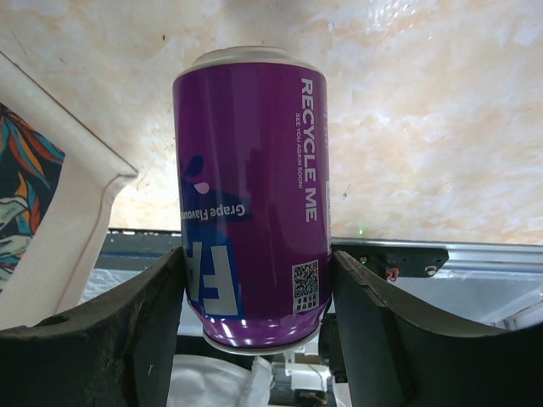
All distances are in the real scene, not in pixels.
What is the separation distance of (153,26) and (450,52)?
169 mm

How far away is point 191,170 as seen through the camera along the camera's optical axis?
0.122 meters

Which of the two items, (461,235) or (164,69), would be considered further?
(461,235)

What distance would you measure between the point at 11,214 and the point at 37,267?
3.9 cm

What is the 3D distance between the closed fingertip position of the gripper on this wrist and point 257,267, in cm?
3.1

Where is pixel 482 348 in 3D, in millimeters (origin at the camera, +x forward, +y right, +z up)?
(47, 30, -20)

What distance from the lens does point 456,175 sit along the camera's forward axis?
275 mm

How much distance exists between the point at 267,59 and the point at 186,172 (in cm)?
5.0

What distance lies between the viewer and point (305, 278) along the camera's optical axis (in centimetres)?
12.5

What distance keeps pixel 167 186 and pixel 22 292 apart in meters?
0.148

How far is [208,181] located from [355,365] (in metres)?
0.079

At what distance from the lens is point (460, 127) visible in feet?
0.761

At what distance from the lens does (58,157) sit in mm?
251

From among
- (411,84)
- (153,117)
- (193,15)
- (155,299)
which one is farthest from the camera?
(153,117)

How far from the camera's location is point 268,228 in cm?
11.7

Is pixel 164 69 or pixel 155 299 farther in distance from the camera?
pixel 164 69

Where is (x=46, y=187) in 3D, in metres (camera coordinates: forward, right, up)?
(0.230, -0.157, 0.013)

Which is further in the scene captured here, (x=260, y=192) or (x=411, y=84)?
(x=411, y=84)

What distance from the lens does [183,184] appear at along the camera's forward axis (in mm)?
127

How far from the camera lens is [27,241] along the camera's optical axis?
8.32 inches

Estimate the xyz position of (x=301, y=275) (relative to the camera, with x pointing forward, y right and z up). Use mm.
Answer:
(124, 11, -26)

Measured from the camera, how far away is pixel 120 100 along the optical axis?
0.233 metres

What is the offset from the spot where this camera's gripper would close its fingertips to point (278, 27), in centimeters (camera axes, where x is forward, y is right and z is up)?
(3.3, 0.8, 11.9)

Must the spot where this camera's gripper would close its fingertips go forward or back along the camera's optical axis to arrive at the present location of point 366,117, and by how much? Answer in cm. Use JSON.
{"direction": "forward", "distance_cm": 8.2}

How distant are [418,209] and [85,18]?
30.5 centimetres

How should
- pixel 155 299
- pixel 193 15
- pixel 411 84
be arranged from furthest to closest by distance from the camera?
1. pixel 411 84
2. pixel 193 15
3. pixel 155 299

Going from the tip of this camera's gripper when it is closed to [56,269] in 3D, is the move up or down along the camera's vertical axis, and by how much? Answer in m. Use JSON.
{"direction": "down", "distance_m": 0.024}
